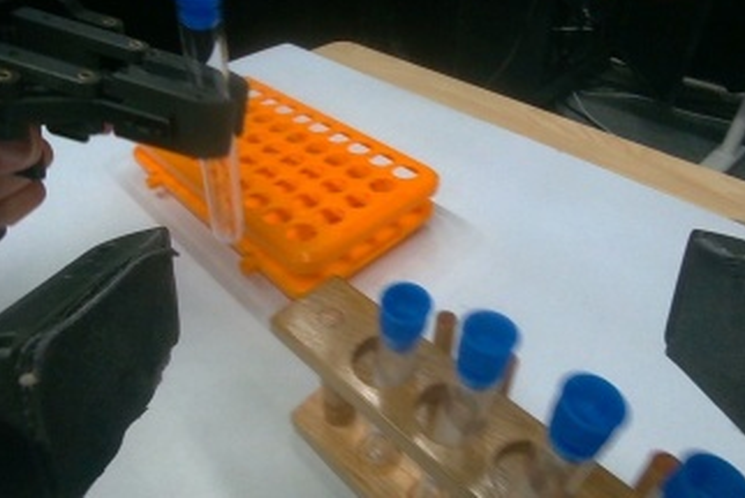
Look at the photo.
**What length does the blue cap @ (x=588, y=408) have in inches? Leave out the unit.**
0.9

